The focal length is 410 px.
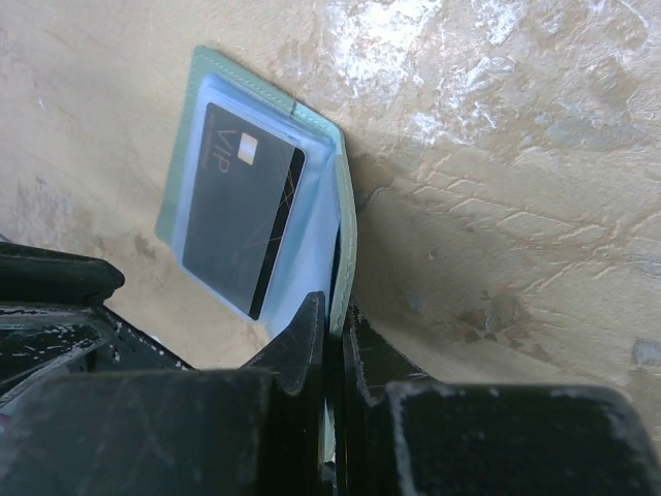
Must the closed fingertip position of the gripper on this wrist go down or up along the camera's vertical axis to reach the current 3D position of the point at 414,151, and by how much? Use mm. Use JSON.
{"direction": "up", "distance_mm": 54}

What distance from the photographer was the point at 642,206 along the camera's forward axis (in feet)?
0.361

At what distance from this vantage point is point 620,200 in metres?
0.113

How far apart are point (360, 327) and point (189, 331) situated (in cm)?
18.2

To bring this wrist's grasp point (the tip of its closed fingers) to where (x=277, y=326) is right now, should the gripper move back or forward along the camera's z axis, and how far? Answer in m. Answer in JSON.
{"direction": "forward", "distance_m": 0.050}

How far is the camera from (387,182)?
0.151 meters

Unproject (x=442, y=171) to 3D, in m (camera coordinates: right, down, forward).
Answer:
(0.035, -0.028, 0.138)

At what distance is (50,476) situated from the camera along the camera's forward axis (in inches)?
1.14

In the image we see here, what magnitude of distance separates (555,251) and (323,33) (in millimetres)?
111

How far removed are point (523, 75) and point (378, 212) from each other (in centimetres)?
6.6

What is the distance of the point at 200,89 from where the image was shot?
0.185 meters

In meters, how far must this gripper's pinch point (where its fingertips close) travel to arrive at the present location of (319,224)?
0.032

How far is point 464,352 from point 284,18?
14.6 cm

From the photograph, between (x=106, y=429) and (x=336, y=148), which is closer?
(x=106, y=429)

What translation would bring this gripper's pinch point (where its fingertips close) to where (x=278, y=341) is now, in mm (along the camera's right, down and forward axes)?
(-13, 3, -53)

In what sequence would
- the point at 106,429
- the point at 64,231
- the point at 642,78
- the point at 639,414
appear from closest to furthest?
1. the point at 106,429
2. the point at 642,78
3. the point at 639,414
4. the point at 64,231

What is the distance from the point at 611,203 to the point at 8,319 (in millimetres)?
176

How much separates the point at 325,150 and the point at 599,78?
8.8 cm

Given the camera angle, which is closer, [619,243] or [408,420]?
[408,420]

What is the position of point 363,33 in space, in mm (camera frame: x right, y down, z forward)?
(8, -77, 141)

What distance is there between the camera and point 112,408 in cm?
3.2

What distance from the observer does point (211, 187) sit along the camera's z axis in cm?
19.4

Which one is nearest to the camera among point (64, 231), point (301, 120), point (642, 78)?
point (642, 78)

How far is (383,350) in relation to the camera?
0.299 feet

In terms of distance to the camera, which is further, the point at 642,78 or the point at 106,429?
the point at 642,78

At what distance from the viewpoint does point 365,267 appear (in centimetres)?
16.7

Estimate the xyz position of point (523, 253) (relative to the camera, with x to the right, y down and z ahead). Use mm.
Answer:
(60, 0, 131)
